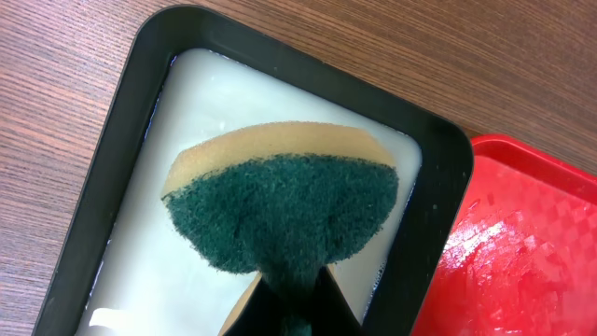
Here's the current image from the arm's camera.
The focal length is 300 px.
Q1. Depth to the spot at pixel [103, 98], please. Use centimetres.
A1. 16.8 centimetres.

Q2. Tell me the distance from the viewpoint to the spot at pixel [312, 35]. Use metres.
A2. 0.189 metres.

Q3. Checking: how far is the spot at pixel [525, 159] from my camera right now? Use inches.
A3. 8.4 inches.

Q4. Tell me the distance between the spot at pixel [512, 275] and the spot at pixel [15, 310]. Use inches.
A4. 13.2 inches.

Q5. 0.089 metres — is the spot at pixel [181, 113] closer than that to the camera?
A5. No.

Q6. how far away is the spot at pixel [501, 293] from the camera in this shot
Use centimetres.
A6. 23.5 centimetres.

